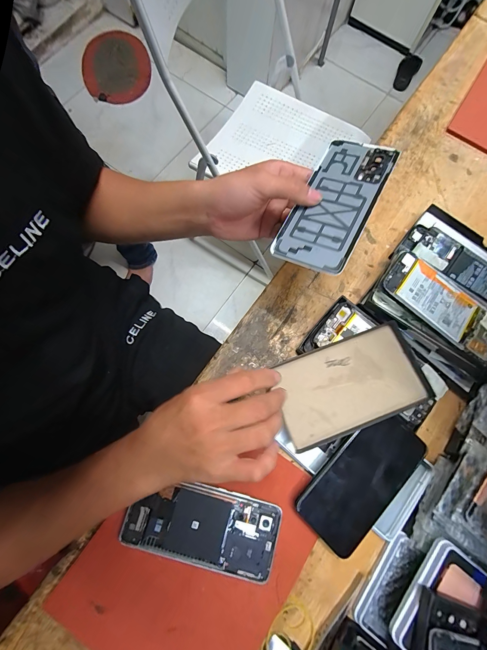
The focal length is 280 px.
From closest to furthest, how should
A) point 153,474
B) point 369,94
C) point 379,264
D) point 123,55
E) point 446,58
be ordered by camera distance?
point 153,474 → point 379,264 → point 446,58 → point 123,55 → point 369,94

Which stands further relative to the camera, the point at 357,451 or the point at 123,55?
the point at 123,55

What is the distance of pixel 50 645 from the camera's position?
27.4cm

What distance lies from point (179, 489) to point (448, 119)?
689 millimetres

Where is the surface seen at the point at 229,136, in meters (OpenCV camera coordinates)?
(-0.041, -0.551, 0.813)

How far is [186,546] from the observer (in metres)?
0.292

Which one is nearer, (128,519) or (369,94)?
(128,519)

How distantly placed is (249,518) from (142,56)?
1721mm

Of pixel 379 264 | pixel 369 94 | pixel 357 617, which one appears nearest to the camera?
pixel 357 617

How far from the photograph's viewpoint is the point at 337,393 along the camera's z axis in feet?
1.079

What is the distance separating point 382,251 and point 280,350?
0.213m

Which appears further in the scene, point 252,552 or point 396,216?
point 396,216

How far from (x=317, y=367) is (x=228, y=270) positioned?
855 millimetres

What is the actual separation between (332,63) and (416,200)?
1.447 m

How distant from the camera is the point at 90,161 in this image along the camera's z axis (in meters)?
0.375

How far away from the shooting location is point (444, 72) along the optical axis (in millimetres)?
485

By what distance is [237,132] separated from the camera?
2.676 ft

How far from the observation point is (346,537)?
0.293 m

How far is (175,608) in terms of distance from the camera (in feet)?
0.942

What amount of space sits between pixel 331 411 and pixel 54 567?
0.336m

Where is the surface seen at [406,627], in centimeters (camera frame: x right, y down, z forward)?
(14.7, 27.2, 25.0)

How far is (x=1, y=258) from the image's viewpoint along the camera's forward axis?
0.227 m

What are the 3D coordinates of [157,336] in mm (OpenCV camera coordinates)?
(-139, 18, 450)
